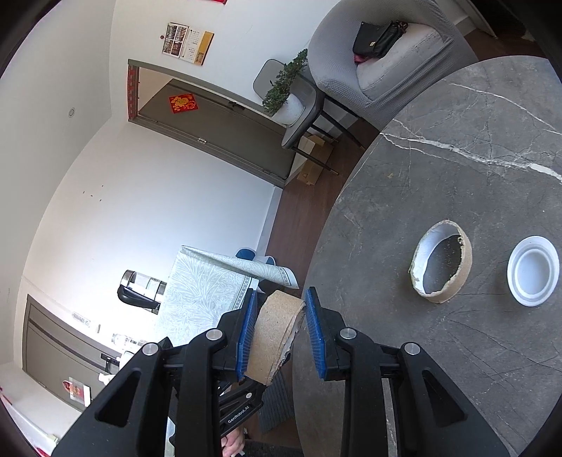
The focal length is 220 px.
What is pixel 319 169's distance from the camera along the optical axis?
1.677 meters

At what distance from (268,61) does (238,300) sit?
1.495 metres

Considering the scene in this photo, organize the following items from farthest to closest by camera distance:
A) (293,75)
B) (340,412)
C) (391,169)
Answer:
(293,75) → (391,169) → (340,412)

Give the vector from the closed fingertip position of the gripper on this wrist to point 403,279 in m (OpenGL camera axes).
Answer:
(0.102, 0.001, -0.029)

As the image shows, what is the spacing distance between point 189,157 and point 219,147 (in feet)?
1.165

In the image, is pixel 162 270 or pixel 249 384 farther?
pixel 162 270

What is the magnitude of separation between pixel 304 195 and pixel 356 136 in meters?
0.682

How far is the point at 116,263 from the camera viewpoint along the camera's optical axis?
58.71 inches

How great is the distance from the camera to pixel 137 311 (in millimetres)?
1495

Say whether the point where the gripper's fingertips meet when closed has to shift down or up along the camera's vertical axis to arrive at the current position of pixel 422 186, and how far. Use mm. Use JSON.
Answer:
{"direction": "up", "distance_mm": 84}

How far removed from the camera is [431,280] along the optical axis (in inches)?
5.22

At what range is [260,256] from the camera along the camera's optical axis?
6.637ft

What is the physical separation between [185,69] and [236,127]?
3.722 feet

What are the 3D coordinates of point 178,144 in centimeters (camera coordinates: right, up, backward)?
(-111.4, 101.6, -202.4)

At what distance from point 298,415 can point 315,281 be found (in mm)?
174

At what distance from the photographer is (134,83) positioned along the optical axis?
1.341 meters

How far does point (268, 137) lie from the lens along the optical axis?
2514mm

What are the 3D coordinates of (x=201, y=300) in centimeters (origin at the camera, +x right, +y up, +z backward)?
(-25.5, -20.5, -64.7)

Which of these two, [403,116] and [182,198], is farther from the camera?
[182,198]

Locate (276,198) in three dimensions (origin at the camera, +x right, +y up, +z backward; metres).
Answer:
(-0.048, 0.441, -2.425)

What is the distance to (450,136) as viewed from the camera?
146 millimetres

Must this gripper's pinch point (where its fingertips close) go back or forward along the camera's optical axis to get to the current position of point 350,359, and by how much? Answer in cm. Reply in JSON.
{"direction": "back", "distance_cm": 6.1}

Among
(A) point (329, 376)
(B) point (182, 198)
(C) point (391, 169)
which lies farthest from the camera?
(B) point (182, 198)

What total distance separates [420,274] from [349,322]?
0.293 ft

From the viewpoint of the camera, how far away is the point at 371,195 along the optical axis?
0.777 feet

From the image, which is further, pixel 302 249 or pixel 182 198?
pixel 182 198

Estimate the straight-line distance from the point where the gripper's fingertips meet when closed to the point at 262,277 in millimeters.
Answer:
609
